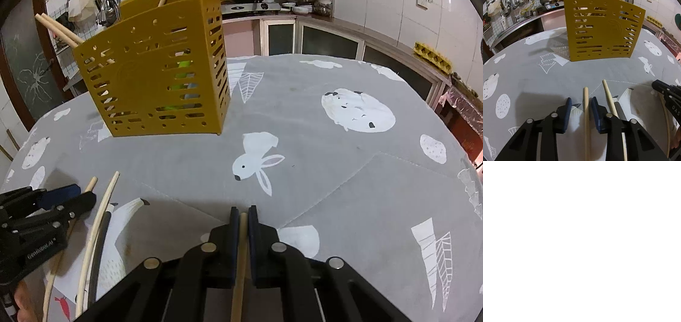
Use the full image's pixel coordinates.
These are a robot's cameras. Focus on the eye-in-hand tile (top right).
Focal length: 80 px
(1) Can you tell how far the chopstick at (586, 115) is from the camera, in centimeters? Roughly is fine. Answer in a sentence.
Solution: In camera coordinates, the chopstick at (586, 115) has a depth of 11 centimetres.
(2) The cloth at (534, 77) vs the dark utensil at (621, 112): is the first one nearer the camera? Reply YES or NO.
Solution: NO
(3) From this vantage point, how far off is the spot at (545, 28), in centimeters? Roughly is fine. Answer in a sentence.
Solution: The camera's distance to the spot at (545, 28) comes out to 75 centimetres.
